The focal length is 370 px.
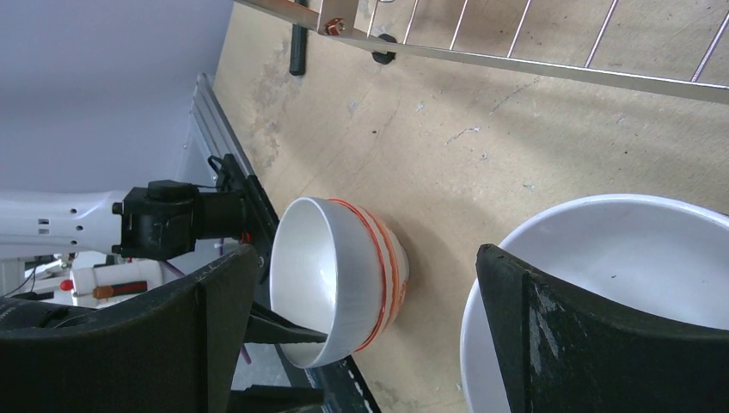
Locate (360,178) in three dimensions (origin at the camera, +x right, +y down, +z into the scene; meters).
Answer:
(-0.010, -0.032, 0.347)

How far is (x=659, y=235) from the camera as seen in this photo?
0.415 ft

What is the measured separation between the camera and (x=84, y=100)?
0.583 metres

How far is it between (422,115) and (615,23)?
0.133 meters

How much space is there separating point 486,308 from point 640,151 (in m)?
0.123

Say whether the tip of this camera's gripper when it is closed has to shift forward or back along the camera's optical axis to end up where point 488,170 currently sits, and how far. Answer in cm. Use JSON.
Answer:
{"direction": "forward", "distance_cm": 10.0}

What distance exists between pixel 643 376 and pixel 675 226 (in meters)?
0.080

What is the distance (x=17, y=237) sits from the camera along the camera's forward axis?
36.8 cm

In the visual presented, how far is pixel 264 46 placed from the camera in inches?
18.88

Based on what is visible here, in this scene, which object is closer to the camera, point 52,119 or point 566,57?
point 566,57

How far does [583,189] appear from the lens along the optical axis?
20.6 centimetres

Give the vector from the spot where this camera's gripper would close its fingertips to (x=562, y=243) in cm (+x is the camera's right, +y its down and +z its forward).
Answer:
(8.1, -0.2, 0.4)

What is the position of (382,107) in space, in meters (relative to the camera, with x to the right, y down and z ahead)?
(0.010, -0.090, 0.322)

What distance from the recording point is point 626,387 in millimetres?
64

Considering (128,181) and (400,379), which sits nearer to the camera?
(400,379)

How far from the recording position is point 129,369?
0.069m

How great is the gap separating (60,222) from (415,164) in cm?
36.5

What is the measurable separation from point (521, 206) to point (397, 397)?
19.8 cm

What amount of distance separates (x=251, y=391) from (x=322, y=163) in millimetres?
224

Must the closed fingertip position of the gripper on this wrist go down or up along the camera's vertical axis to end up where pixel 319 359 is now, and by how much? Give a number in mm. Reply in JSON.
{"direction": "down", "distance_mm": 75}

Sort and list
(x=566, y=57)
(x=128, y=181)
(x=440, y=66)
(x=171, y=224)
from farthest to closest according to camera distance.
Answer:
(x=128, y=181), (x=171, y=224), (x=440, y=66), (x=566, y=57)

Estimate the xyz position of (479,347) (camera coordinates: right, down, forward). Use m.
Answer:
(0.046, 0.057, 0.159)

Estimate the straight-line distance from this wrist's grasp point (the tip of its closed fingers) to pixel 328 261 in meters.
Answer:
0.176

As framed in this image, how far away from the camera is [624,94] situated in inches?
7.50

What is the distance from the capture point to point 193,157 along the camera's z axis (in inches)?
27.04

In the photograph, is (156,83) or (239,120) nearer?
(239,120)

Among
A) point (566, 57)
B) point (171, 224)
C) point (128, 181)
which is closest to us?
point (566, 57)
